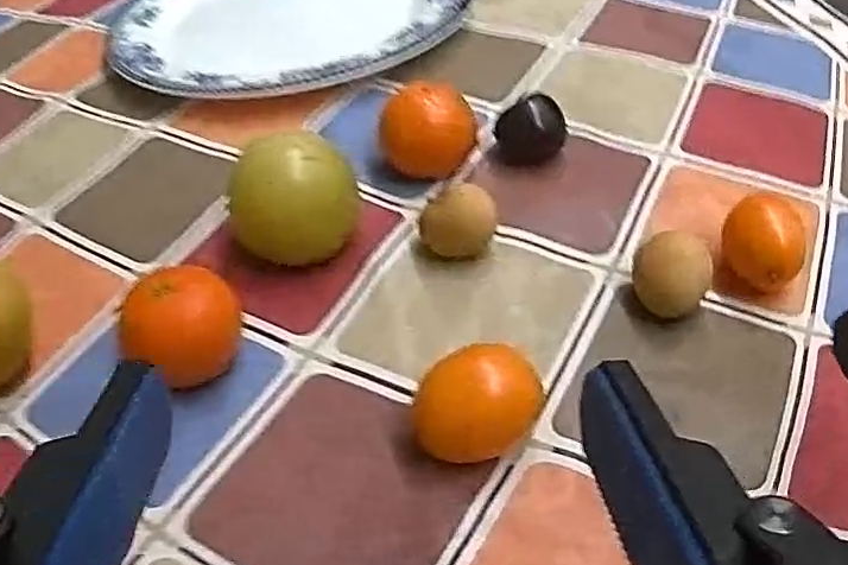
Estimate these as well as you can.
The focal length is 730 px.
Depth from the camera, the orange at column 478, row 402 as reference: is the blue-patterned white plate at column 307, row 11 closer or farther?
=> farther
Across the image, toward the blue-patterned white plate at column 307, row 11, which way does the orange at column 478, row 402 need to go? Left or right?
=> left
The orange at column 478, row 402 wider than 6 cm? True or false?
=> false
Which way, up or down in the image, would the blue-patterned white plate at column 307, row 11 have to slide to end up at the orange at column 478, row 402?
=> down
